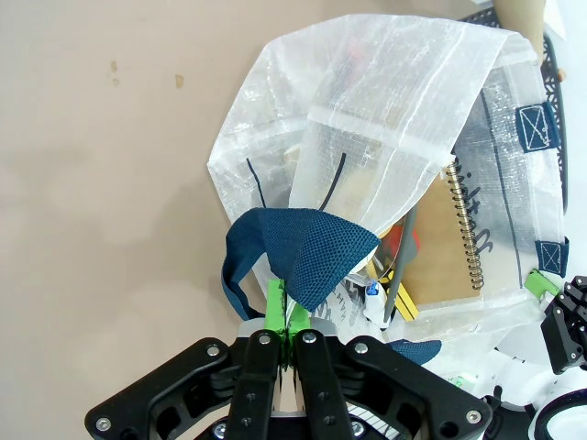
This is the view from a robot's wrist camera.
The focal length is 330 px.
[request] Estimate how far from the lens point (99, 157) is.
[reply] around 0.232 meters
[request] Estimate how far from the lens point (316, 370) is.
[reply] around 0.092 meters
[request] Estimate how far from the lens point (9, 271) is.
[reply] around 0.201 meters
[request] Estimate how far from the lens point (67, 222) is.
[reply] around 0.225 meters
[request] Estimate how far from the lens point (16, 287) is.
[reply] around 0.205 meters
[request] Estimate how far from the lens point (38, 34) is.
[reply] around 0.186 meters
